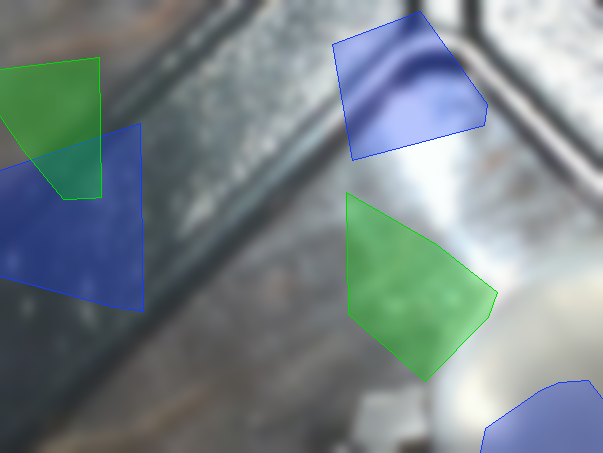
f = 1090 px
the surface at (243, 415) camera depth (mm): 273
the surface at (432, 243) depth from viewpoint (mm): 265
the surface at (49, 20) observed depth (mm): 279
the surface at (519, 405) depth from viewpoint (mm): 191
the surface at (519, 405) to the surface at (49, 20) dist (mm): 157
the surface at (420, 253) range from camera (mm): 266
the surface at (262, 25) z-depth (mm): 262
